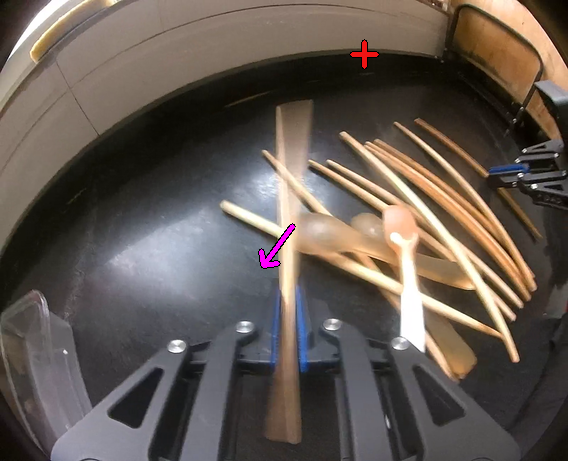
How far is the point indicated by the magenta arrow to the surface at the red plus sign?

About 35.3 cm.

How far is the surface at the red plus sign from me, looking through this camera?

About 24.9 cm.

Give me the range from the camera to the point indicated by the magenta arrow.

About 15.0 cm.

